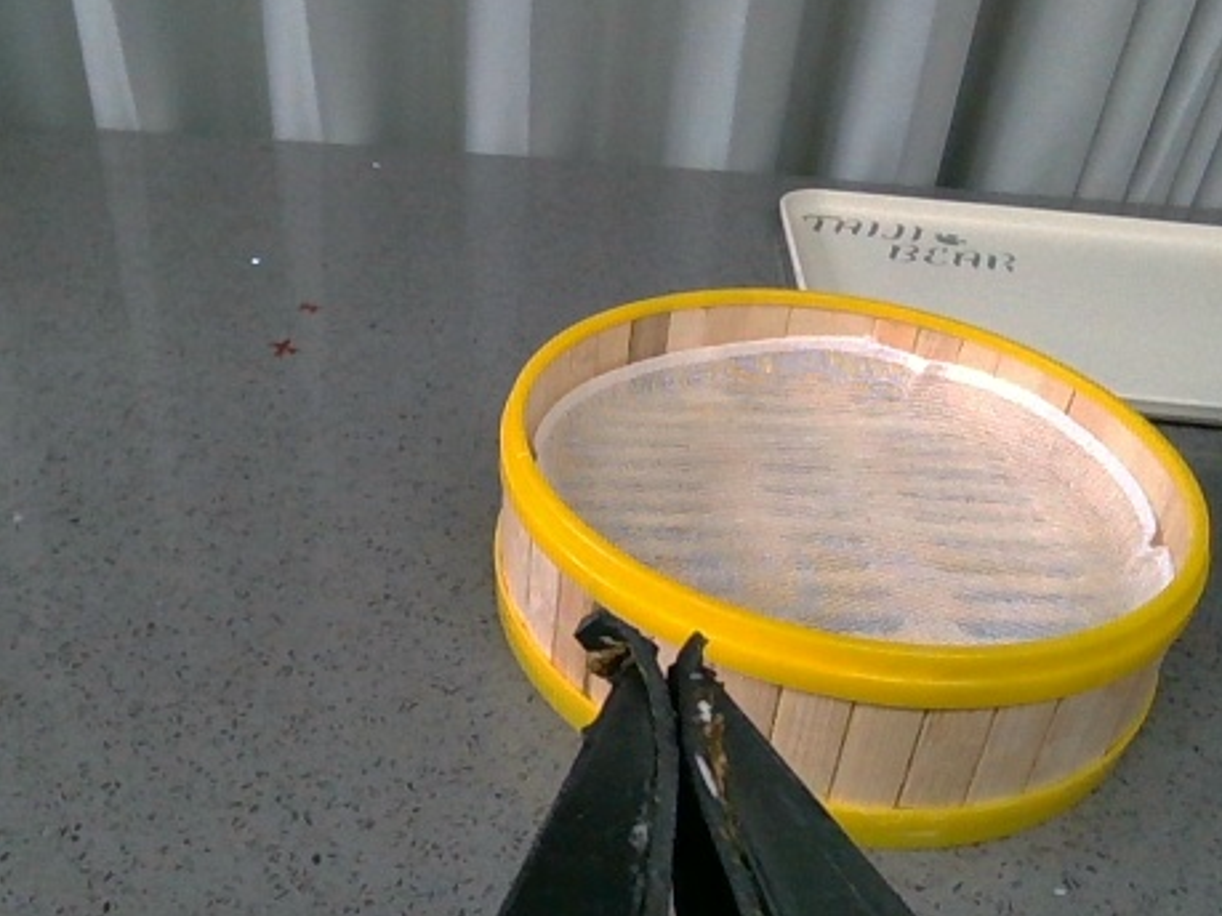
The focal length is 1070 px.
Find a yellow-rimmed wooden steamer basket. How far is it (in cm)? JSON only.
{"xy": [943, 563], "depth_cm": 34.1}
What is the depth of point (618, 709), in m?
0.089
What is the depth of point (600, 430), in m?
0.385
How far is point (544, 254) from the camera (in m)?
0.622
